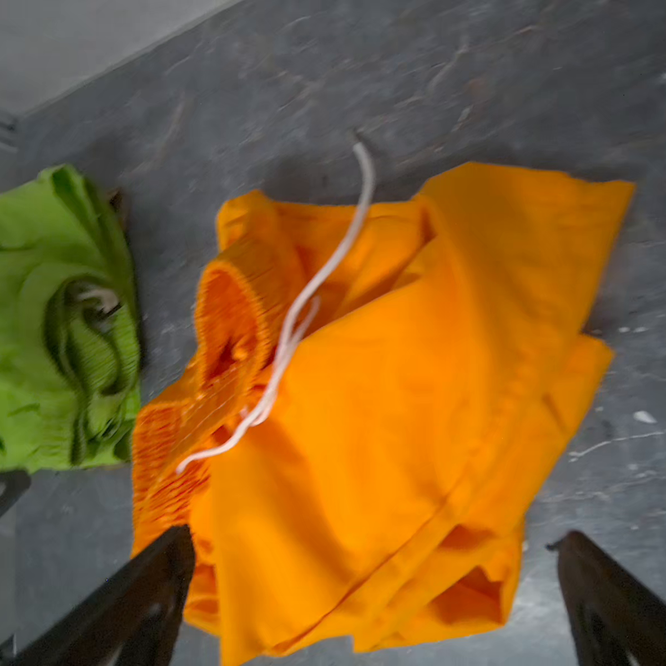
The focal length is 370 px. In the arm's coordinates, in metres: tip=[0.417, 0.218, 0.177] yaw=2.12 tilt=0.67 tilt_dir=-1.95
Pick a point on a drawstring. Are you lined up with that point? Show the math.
Drawstring: at (292, 334)
Where the gripper would land if it went straight down: (464, 448)
Offset right in the image ≈ -0.098 m
Offset up in the image ≈ 0.056 m
Image right, in the arm's axes = (cos(yaw), sin(yaw)) = (cos(2.12), sin(2.12)) = (-0.522, 0.853)
Image up, in the arm's axes = (-sin(yaw), cos(yaw)) = (-0.853, -0.522)
Move = offset right * image right + offset up * image up = -0.098 * (-0.522, 0.853) + 0.056 * (-0.853, -0.522) = (0.003, -0.113) m
New position = tip + move = (0.417, 0.218) + (0.003, -0.113) = (0.420, 0.105) m
Length of the move = sqrt(0.003^2 + (-0.113)^2) = 0.113 m
Lined up (within 0.02 m)? 0.113 >= 0.02, so no
